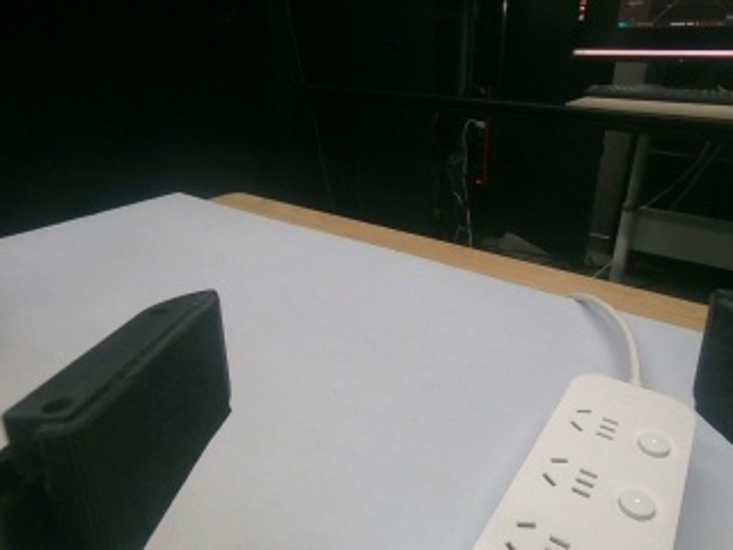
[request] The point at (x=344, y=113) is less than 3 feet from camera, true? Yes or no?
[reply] No
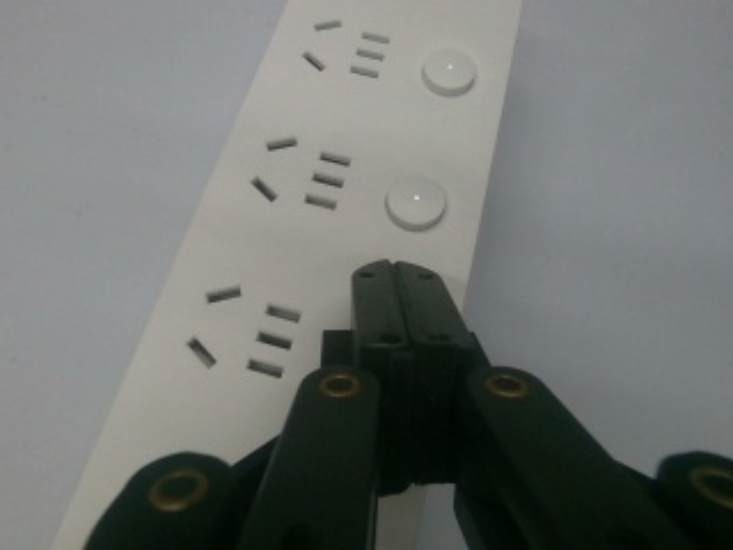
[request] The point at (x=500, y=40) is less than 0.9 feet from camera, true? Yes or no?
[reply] Yes
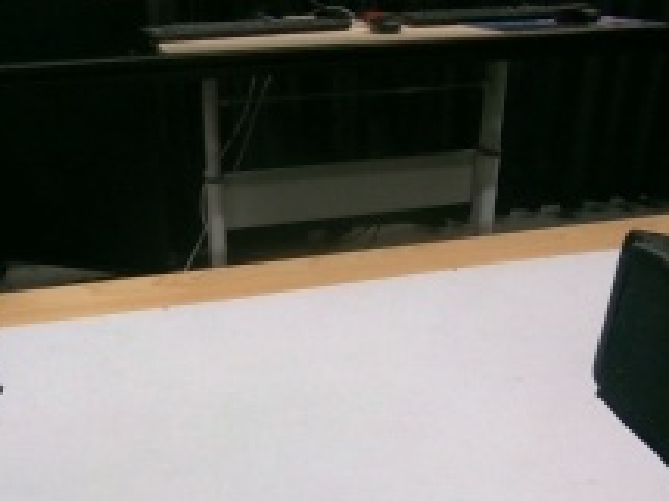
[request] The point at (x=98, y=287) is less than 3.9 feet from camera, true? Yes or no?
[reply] Yes
